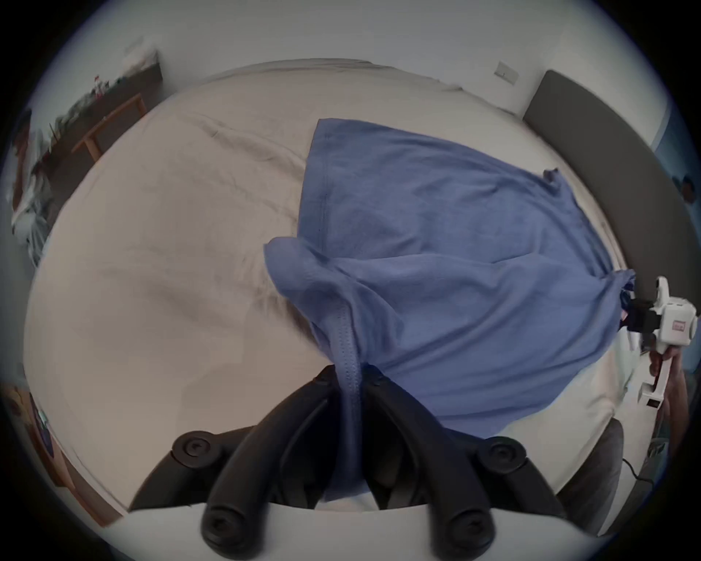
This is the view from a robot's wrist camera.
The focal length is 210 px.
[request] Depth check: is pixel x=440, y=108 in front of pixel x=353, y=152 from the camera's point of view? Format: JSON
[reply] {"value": false}
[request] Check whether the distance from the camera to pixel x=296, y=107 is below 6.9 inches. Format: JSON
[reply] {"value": false}
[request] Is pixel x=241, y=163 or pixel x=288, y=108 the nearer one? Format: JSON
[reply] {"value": "pixel x=241, y=163"}
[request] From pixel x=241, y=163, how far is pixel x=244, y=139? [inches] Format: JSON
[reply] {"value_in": 2}
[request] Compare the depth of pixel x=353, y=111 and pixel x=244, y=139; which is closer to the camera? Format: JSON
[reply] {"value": "pixel x=244, y=139"}
